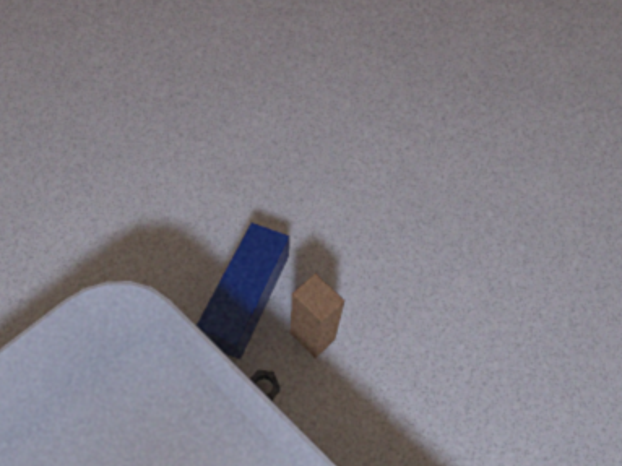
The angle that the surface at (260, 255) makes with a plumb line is 90°.
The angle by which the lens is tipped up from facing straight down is 32°.
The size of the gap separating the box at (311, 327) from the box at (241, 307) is 2.5 cm.
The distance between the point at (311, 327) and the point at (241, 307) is 5.1 cm.
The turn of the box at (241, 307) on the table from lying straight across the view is 69°.
